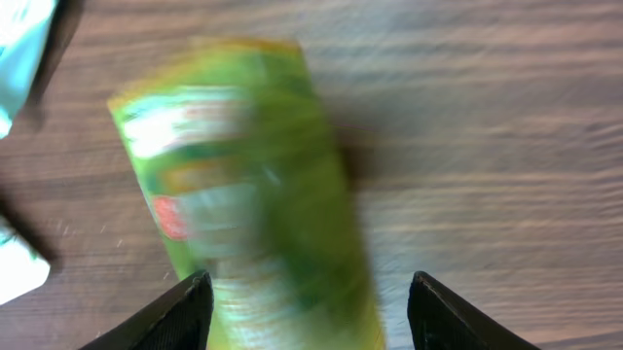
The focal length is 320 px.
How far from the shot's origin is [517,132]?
12.7 cm

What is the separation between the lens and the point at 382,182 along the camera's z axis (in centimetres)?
13.4

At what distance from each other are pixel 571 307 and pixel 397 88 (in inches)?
4.89

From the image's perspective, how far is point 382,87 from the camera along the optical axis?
127mm

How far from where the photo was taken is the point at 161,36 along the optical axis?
0.130 m

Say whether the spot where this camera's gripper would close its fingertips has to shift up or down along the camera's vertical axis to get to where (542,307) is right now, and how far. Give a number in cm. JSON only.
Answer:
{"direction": "down", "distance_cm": 2.5}

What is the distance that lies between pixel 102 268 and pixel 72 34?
0.107 m

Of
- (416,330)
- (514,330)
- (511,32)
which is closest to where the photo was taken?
(416,330)

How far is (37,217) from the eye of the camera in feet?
0.490

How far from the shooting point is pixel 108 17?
130 millimetres

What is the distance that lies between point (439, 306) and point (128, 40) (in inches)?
5.85

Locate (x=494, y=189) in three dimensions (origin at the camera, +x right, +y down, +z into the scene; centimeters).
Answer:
(7.8, 0.7, 13.2)

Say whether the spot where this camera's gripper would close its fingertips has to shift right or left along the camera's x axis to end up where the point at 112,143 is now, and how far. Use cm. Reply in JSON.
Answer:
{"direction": "left", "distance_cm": 8.7}

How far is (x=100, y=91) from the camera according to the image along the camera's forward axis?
136 millimetres

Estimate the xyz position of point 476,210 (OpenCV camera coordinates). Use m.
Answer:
(0.072, 0.016, 0.134)

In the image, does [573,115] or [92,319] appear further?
[92,319]

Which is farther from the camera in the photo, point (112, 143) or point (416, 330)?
point (112, 143)

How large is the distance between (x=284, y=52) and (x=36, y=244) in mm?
151

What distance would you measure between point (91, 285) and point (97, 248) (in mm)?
21

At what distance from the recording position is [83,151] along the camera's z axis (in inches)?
5.57

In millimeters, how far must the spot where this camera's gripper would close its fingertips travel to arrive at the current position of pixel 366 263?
52

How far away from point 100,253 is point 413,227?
0.147m

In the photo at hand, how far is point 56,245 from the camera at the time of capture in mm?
151

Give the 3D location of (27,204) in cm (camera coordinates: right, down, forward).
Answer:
(-13.3, 1.5, 14.8)

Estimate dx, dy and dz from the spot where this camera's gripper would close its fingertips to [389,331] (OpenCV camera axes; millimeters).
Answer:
(38, 39, 52)

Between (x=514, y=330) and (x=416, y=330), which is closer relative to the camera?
(x=416, y=330)

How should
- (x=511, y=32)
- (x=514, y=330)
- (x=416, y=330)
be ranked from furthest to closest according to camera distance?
1. (x=514, y=330)
2. (x=511, y=32)
3. (x=416, y=330)
